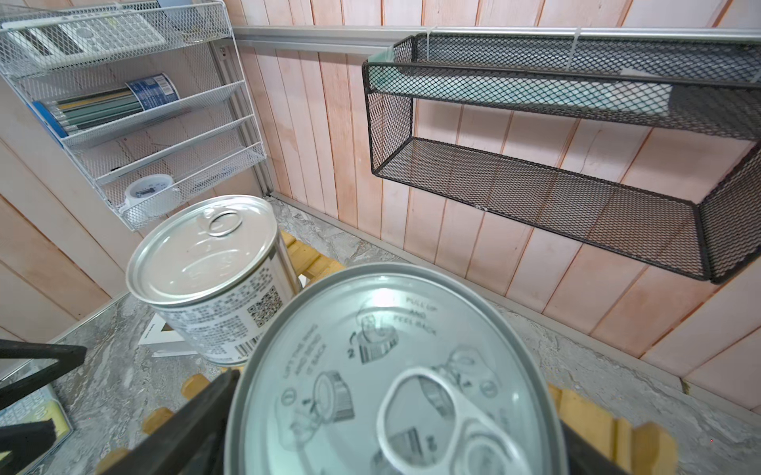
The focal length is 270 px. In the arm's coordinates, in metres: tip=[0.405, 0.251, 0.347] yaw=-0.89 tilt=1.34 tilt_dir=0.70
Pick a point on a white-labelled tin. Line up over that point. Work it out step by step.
White-labelled tin: at (210, 269)
Going straight down, the gripper lands: below the picture
Error right in the picture ≈ -0.079 m
Error up in the picture ≈ 0.051 m
Picture right, in the arm's axes = (cos(yaw), sin(yaw)) = (cos(-0.89), sin(-0.89)) = (0.629, -0.777)
Picture up, in the arm's axes = (-sin(yaw), cos(yaw)) = (0.777, 0.629)
Move = error right × picture right + error up × picture up = -0.079 × (0.629, -0.777) + 0.051 × (0.777, 0.629) = (-0.010, 0.093) m
New position = tip + move = (0.405, 0.251) + (-0.010, 0.093) = (0.395, 0.344) m
Length of the move = √((-0.010)² + 0.093²) = 0.094 m
Lined up to begin with (within 0.02 m)? 0.094 ≥ 0.02, so no
